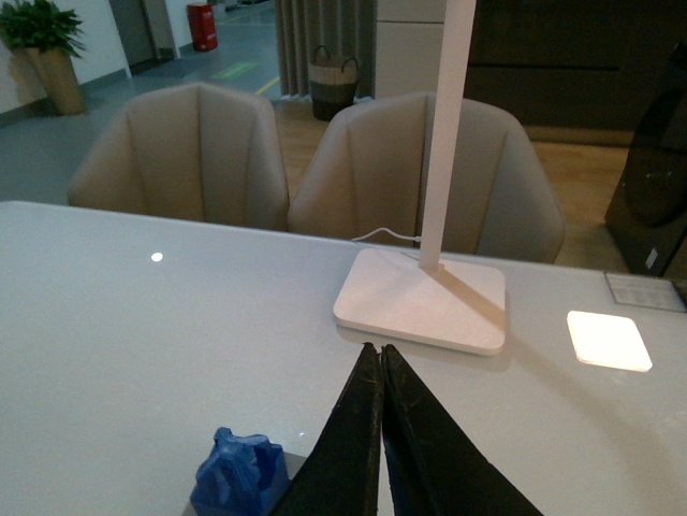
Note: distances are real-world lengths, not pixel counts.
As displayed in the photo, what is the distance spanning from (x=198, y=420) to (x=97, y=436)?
0.324 ft

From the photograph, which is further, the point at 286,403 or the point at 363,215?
the point at 363,215

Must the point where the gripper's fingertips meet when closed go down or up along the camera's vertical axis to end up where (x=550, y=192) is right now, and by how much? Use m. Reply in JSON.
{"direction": "up", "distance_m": 0.142}

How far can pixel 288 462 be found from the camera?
0.323 metres

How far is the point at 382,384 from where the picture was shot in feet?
0.272

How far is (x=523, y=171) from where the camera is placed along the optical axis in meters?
0.735

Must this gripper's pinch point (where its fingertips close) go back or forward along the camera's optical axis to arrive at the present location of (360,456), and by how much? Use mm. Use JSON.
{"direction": "back", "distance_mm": 35}

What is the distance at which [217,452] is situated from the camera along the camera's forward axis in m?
0.236

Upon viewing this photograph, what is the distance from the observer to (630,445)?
423 millimetres

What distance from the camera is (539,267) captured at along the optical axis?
0.651m

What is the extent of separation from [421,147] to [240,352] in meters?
0.509

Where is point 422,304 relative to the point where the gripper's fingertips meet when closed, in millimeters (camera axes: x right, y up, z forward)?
(93, -31, 449)

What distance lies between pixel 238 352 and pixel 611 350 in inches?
17.96

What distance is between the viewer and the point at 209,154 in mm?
913

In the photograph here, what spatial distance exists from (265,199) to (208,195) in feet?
0.600

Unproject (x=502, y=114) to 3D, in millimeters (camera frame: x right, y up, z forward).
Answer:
(288, 269, 770)

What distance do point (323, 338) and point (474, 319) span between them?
0.626 ft

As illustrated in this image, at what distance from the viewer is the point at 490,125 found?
76.1 cm

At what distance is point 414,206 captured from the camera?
839 mm

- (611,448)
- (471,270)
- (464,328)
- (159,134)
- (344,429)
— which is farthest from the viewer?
(159,134)

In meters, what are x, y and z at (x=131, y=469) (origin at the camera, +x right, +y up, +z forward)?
(-0.200, -0.194, 0.399)

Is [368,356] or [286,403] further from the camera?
[286,403]

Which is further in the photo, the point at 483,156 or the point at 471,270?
the point at 483,156

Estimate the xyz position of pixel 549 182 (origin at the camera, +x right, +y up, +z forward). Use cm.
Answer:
(35.4, 14.0, 73.4)

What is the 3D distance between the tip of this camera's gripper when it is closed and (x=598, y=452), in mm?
435

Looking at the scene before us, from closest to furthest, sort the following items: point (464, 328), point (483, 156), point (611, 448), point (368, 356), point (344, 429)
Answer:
1. point (344, 429)
2. point (368, 356)
3. point (611, 448)
4. point (464, 328)
5. point (483, 156)
